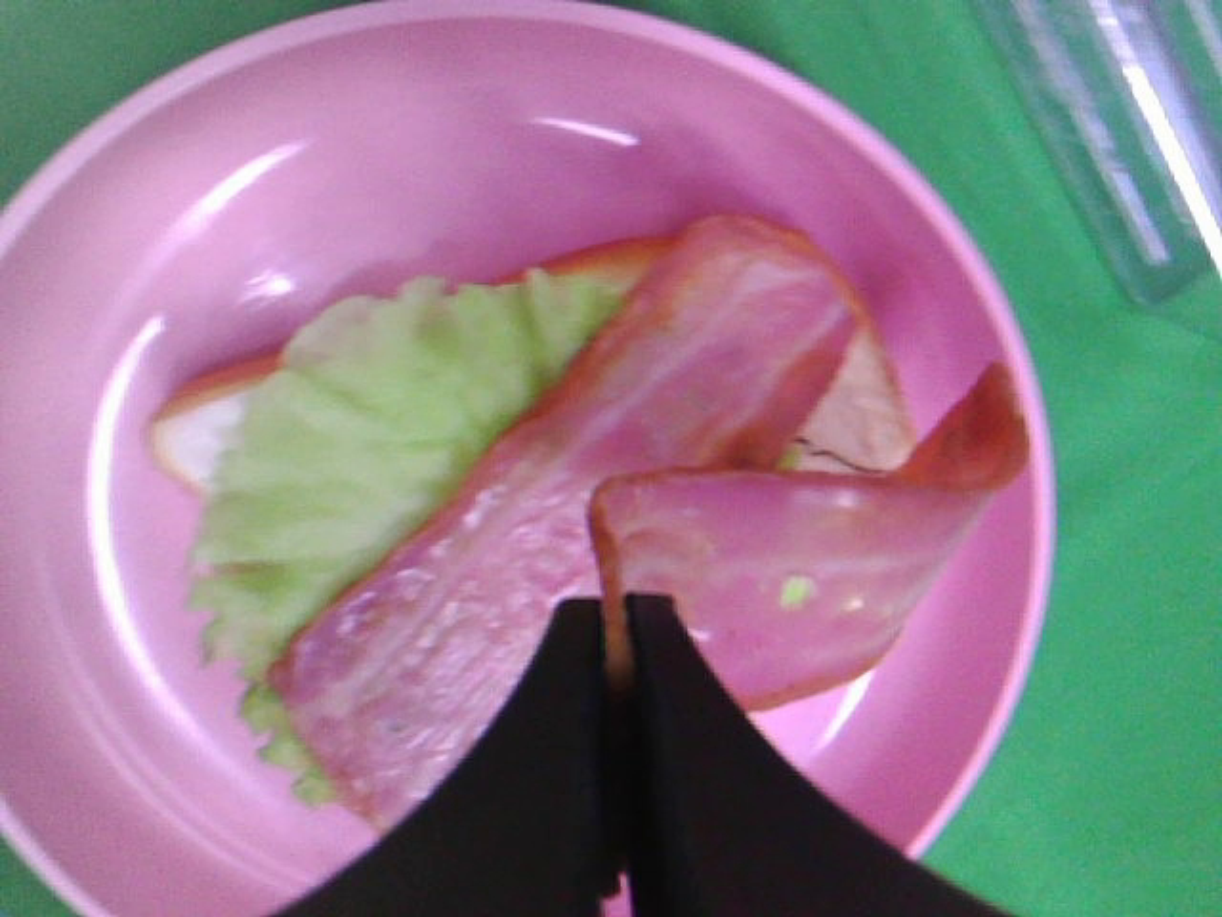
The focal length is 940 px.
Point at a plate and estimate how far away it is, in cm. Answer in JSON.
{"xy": [363, 148], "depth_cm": 16.9}
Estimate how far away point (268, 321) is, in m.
0.178
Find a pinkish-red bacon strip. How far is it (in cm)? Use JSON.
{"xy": [718, 354], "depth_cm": 16.6}
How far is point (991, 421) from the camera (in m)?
0.173
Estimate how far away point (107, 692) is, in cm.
18.6
